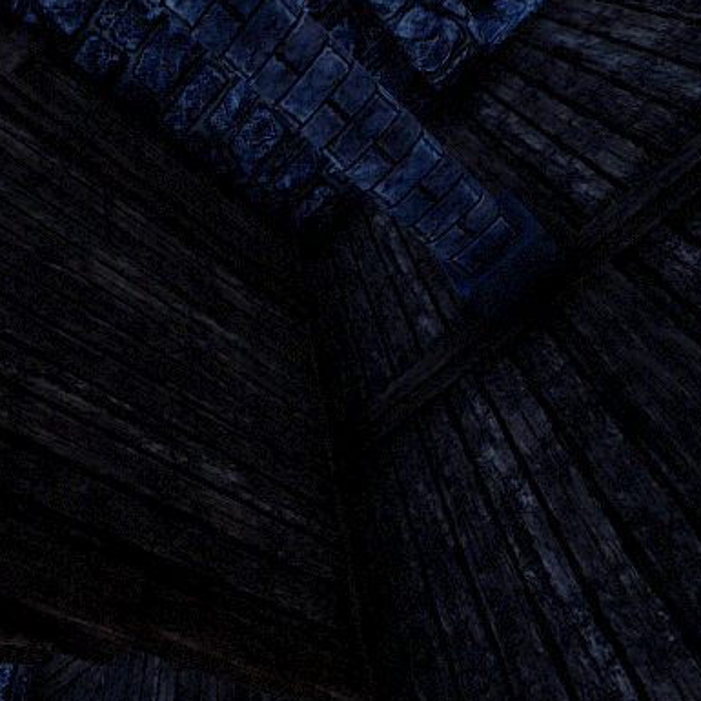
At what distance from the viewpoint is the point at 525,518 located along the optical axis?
8.98 feet

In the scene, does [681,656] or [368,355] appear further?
[368,355]

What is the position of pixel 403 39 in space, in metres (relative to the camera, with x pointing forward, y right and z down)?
(4.83, 0.40, -2.59)

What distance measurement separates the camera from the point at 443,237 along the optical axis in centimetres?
308

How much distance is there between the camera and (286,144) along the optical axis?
17.6 feet

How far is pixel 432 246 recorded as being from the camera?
10.3 ft

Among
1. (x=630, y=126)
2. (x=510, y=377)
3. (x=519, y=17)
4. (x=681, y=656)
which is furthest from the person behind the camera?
(x=519, y=17)

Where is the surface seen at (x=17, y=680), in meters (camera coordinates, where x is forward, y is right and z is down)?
(5.23, -3.17, 3.11)

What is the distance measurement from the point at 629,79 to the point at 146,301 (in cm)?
320

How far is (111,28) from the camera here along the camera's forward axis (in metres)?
4.52

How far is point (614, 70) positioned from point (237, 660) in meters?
3.99

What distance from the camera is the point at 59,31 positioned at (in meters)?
4.46

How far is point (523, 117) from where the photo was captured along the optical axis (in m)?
4.40

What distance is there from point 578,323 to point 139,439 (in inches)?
85.4

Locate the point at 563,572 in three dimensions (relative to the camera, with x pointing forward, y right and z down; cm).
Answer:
(250, 82, 88)

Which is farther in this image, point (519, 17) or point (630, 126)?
point (519, 17)

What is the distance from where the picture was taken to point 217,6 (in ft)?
7.40

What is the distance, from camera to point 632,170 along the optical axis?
3346 millimetres

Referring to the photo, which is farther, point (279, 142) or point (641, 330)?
point (279, 142)

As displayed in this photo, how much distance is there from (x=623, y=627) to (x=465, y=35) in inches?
174

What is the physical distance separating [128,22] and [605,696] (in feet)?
17.4

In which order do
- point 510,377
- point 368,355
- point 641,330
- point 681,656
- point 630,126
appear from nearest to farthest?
1. point 681,656
2. point 641,330
3. point 510,377
4. point 630,126
5. point 368,355

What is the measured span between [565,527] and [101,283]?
2.46 meters
